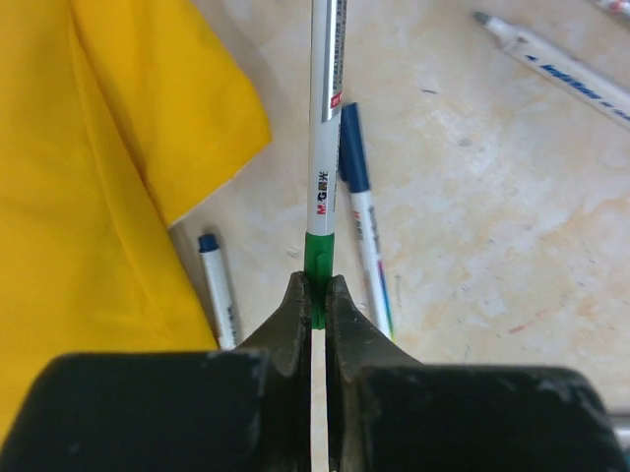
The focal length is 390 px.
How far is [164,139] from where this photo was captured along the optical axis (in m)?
0.17

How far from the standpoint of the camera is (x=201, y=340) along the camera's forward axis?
19.6 cm

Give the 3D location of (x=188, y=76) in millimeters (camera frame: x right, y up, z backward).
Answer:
(-54, 66, -156)

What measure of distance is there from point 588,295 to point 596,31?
0.14 m

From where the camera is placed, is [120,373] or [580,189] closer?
[120,373]

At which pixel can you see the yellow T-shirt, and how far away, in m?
(98, 177), 0.160 m

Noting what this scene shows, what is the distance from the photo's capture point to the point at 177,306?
18.8cm

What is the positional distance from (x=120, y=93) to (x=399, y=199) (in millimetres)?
140

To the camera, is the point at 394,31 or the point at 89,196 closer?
the point at 89,196

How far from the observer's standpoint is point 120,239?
168mm

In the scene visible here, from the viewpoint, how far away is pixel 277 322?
0.322ft

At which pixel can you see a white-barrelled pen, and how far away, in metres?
(325, 118), 0.123 metres

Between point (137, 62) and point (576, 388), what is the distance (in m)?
0.18

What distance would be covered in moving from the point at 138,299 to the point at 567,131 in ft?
0.75

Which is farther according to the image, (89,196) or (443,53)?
(443,53)

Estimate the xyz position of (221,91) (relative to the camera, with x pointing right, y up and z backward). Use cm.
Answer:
(-4.1, 6.0, -15.9)

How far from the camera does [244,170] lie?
19.2 cm

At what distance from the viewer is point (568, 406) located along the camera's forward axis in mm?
31

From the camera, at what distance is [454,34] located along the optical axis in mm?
182
